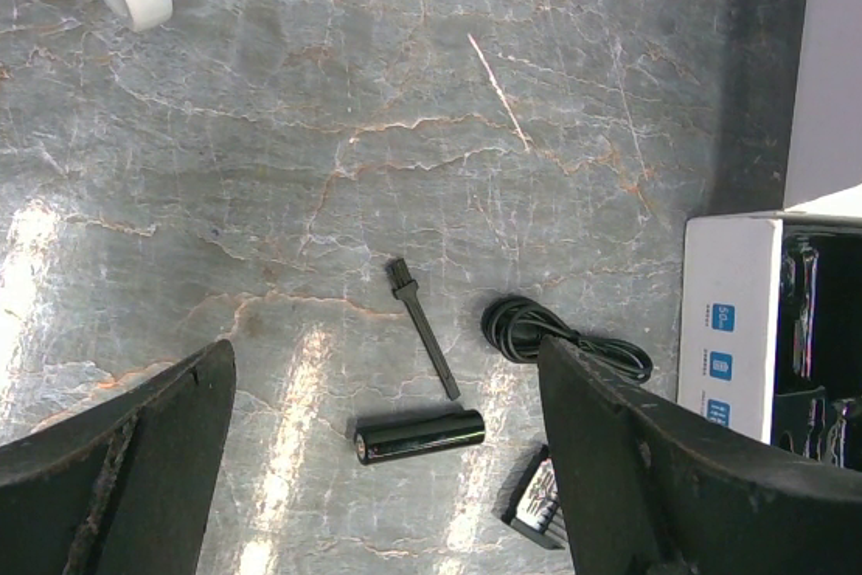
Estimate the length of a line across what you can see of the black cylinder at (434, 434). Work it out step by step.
Actual size: about 6.7 cm
Edges: (356, 446), (484, 427)
Size in the image = sqrt((484 - 356)^2 + (446 - 427)^2) = 129 px
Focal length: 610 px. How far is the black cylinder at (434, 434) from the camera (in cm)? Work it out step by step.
Distance = focal length * actual size / size in the image = 610 * 6.7 / 129 = 31.7 cm
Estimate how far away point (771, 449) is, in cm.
8.5
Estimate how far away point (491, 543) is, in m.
0.34
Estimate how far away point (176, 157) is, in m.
0.26
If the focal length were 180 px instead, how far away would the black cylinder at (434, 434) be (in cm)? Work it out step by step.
Distance = focal length * actual size / size in the image = 180 * 6.7 / 129 = 9.3 cm
